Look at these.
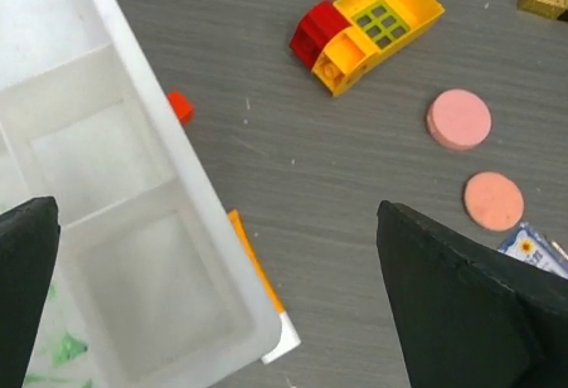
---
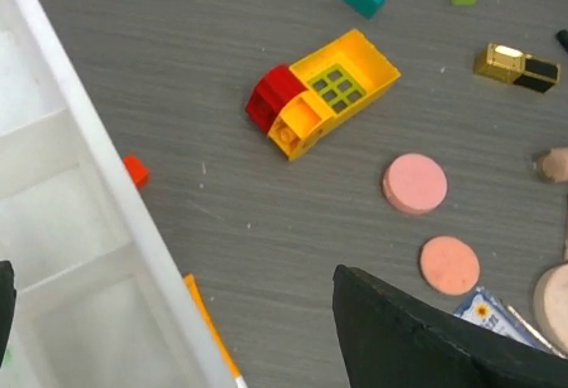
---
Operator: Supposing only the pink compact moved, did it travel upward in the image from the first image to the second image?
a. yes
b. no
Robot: b
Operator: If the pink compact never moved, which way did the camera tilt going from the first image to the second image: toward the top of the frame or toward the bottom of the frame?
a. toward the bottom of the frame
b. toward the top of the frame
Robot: b
